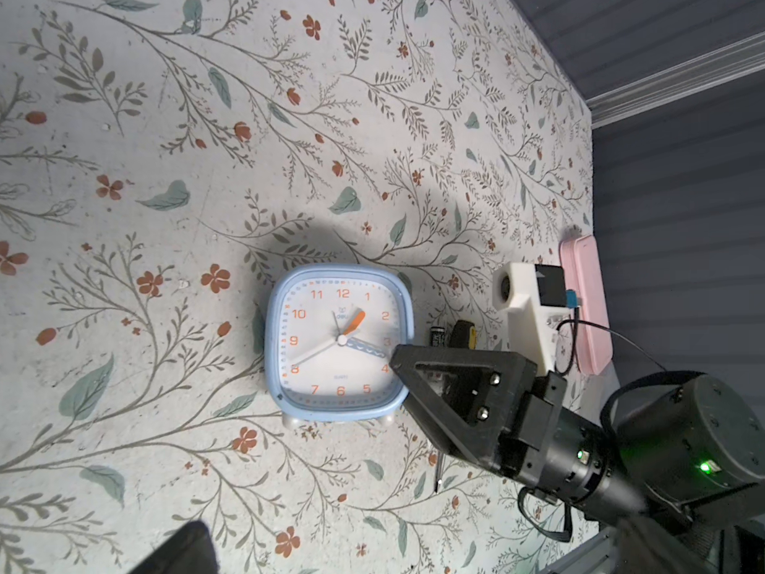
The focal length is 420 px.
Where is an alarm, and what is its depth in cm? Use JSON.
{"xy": [340, 308], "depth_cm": 25.1}
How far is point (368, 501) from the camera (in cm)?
32.3
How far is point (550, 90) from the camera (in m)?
0.64
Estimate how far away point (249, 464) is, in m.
0.26
